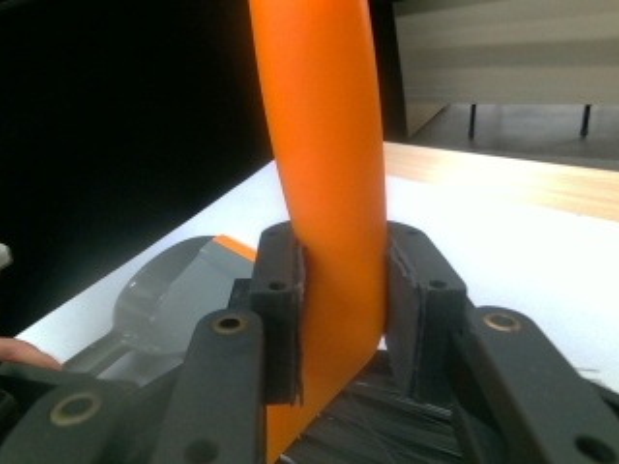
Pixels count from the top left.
I need to know which of the spot at pixel (602, 101) and the spot at pixel (604, 360) is farther from the camera.
The spot at pixel (602, 101).

I need to know which of the spot at pixel (587, 80) and the spot at pixel (449, 439) is farther from the camera.
The spot at pixel (587, 80).

I need to know which of the spot at pixel (482, 236) and the spot at pixel (521, 149) is farther from the camera.
The spot at pixel (521, 149).

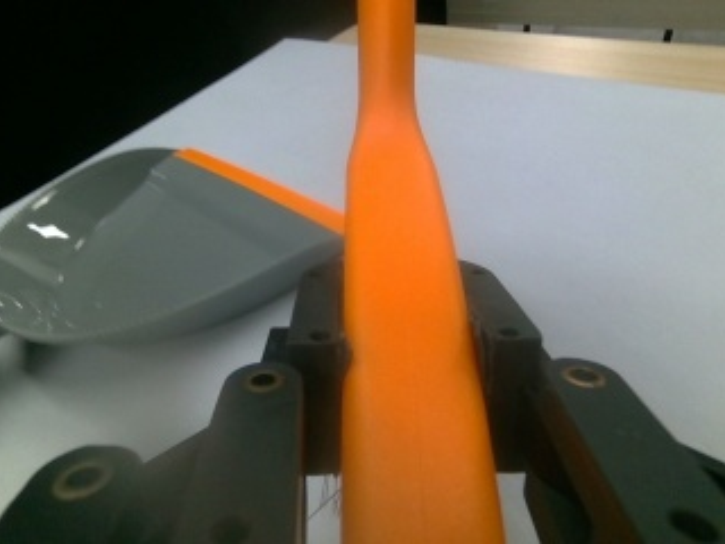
I need to know which of the spot at pixel (37, 259) and the spot at pixel (343, 295) is farther from the camera.
The spot at pixel (37, 259).

I need to know which of the spot at pixel (606, 386) and the spot at pixel (257, 91) is farther from the camera.
The spot at pixel (257, 91).

I need to know which of the spot at pixel (318, 248) and the spot at pixel (553, 497) is farther from the camera.
The spot at pixel (318, 248).

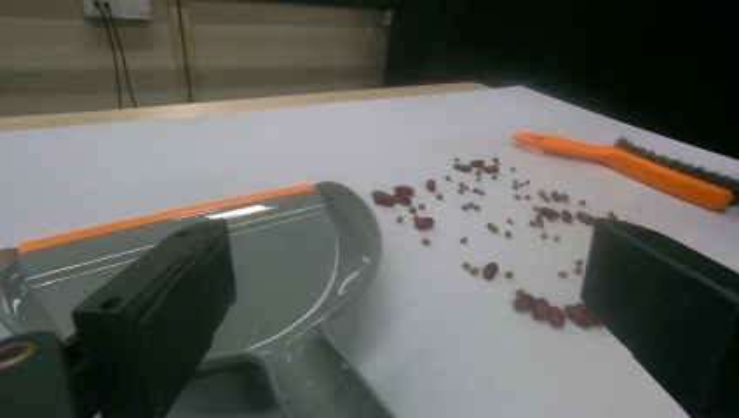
I need to know which of the spot at pixel (417, 108) and the spot at pixel (288, 162) is farther from the camera.
The spot at pixel (417, 108).

I need to know which of the spot at pixel (401, 148) and the spot at pixel (342, 39) is farther from the camera.
The spot at pixel (342, 39).

I need to know which of the spot at pixel (556, 366) and the spot at pixel (394, 166) is farther from the camera.
The spot at pixel (394, 166).

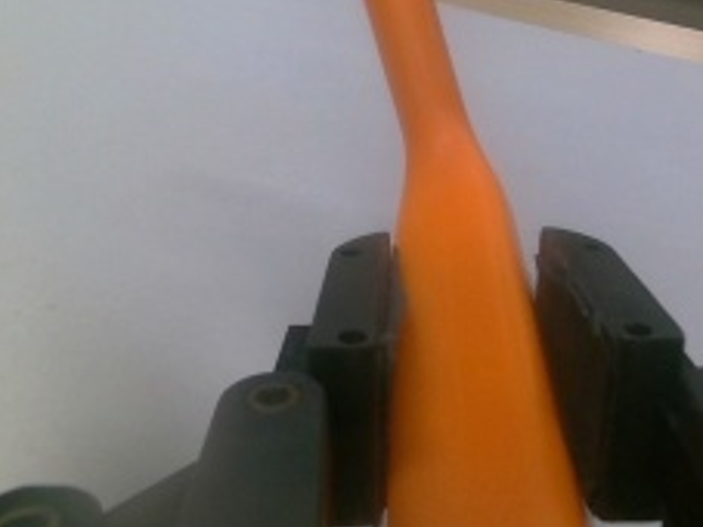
I need to know which of the spot at pixel (51, 203) and the spot at pixel (466, 271) is farther from the camera.
The spot at pixel (51, 203).

I need to know which of the spot at pixel (258, 339) and the spot at pixel (363, 172) is farther from the camera.
The spot at pixel (363, 172).

I need to know which of the spot at pixel (624, 376) and the spot at pixel (209, 296) is farther from the camera.
The spot at pixel (209, 296).

